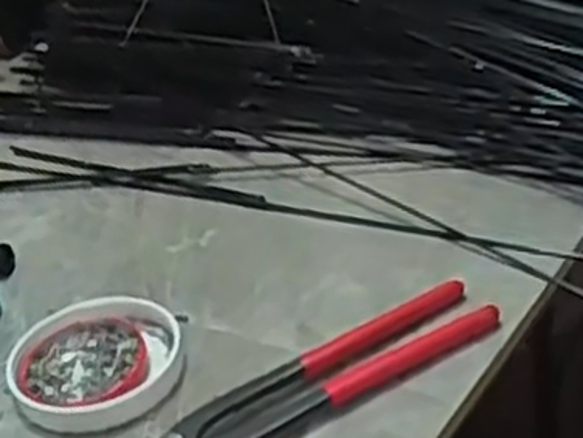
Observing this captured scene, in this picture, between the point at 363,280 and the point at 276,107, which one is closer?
the point at 363,280

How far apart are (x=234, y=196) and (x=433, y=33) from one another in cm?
18.7

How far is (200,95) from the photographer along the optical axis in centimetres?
79.5

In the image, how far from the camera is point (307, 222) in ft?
2.17

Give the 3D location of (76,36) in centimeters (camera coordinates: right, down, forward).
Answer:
(-17.9, -15.2, 89.6)

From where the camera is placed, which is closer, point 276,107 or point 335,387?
point 335,387

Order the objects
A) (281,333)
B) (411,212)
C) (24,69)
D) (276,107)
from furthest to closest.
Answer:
(24,69), (276,107), (411,212), (281,333)

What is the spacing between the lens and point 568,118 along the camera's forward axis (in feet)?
2.25

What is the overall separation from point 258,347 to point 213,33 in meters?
0.35

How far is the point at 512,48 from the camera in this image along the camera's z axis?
2.420ft

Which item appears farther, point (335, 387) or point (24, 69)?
point (24, 69)

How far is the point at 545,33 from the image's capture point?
0.73 metres

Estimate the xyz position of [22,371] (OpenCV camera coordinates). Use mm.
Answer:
(-141, 80, 559)

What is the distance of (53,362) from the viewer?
1.853 feet

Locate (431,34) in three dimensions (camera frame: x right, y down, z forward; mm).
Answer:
(97, -128, 757)

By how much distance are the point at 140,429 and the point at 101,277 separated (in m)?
0.15

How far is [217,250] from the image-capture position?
0.65 meters

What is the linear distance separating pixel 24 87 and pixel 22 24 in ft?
0.25

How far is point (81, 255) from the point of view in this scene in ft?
2.17

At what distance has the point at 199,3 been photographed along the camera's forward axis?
0.85 m

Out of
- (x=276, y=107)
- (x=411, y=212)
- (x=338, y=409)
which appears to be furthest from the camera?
(x=276, y=107)

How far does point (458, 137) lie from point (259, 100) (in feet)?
0.50

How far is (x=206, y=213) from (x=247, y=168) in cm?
5.8
